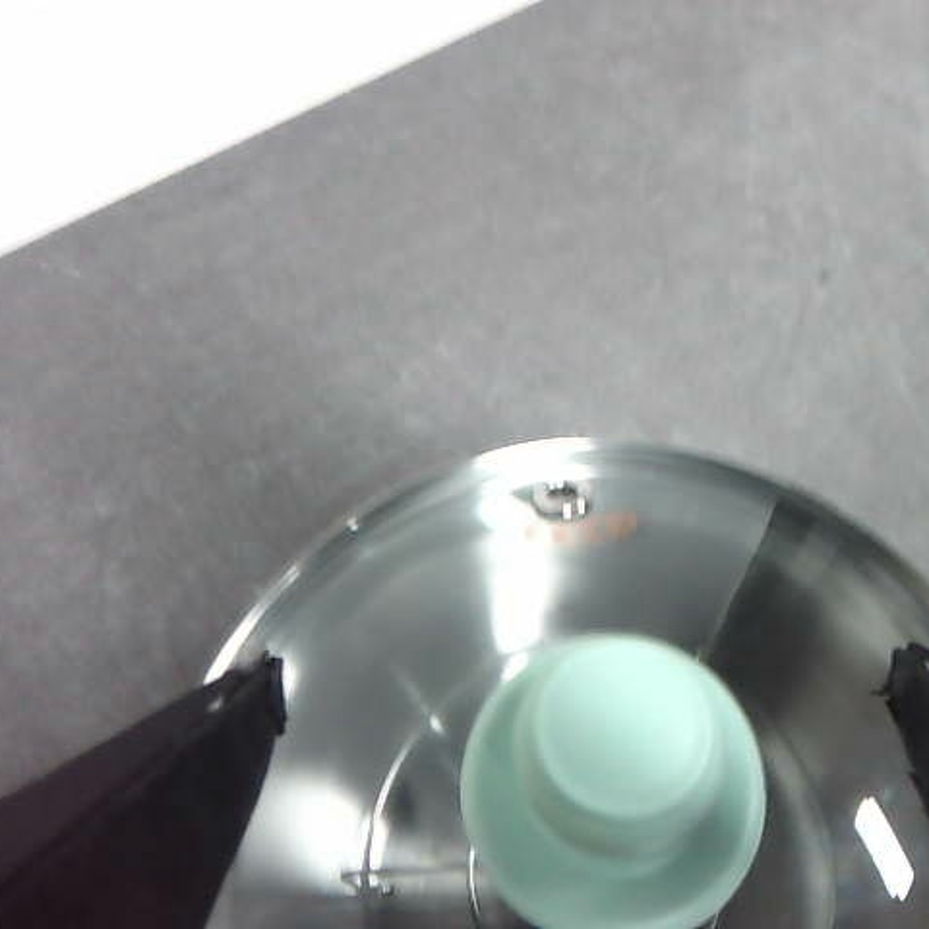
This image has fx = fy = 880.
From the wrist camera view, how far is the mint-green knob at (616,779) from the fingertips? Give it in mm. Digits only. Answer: 15
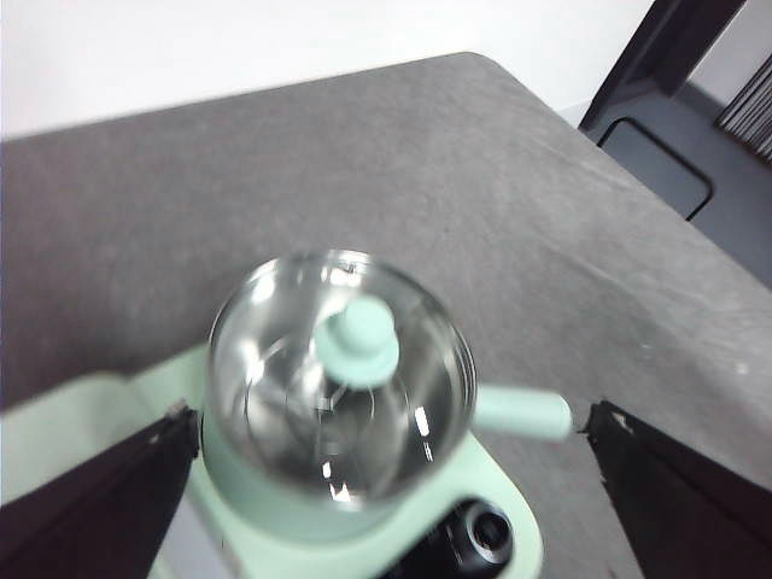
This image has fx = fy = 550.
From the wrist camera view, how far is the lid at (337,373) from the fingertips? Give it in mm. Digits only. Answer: 173
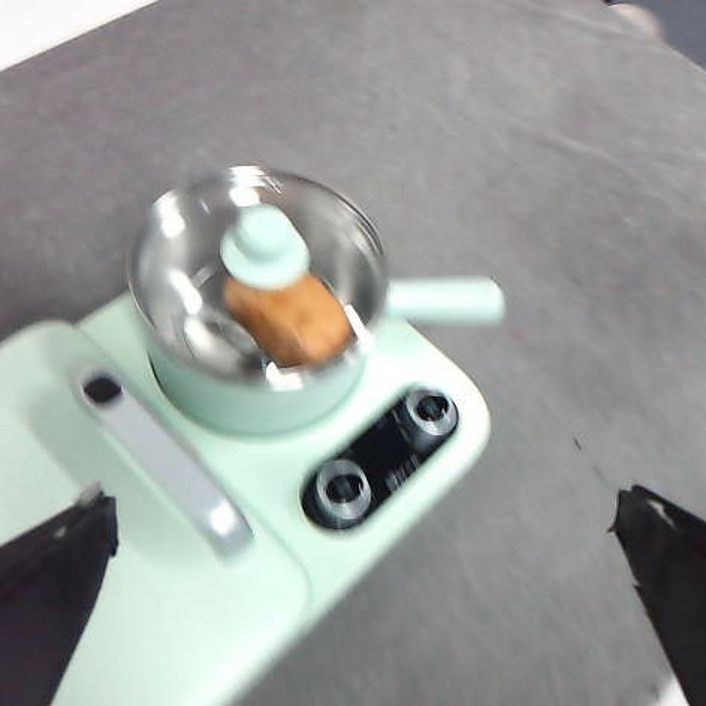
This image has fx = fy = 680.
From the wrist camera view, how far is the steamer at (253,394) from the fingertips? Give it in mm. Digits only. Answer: 270
